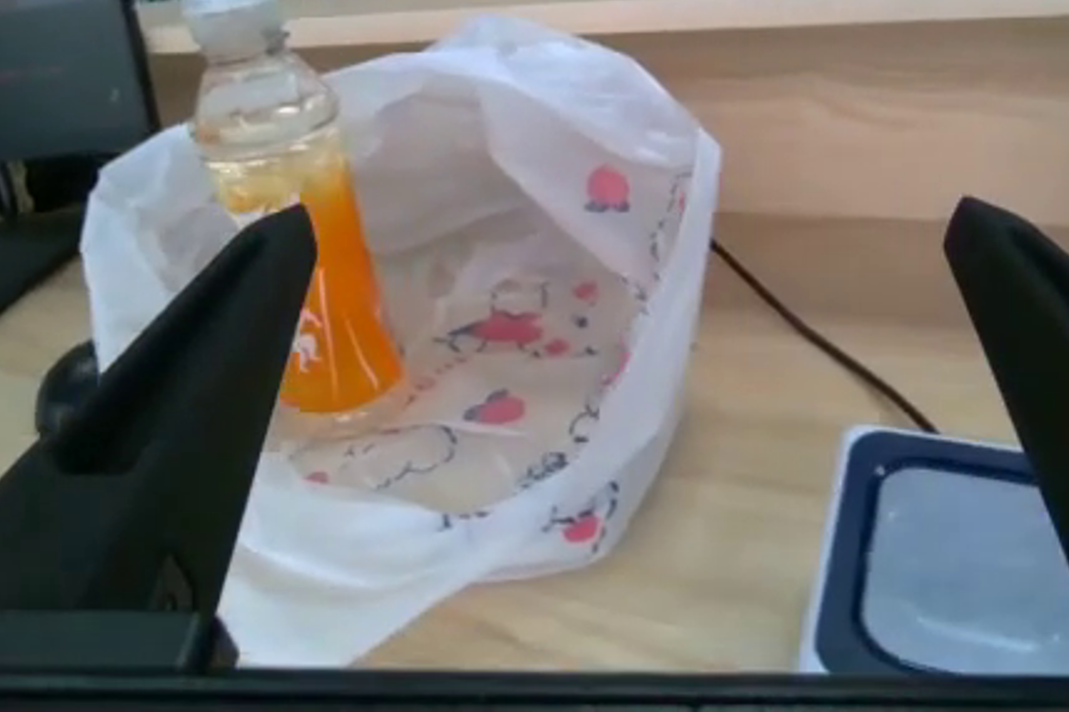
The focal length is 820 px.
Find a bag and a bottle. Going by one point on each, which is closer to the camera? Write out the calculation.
Bag: at (533, 158), depth ≈ 44.5 cm
Bottle: at (266, 123), depth ≈ 36.1 cm
Comparison: 36.1 < 44.5
Answer: bottle
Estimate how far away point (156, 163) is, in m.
0.439
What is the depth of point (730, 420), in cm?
40.1
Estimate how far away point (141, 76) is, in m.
0.590
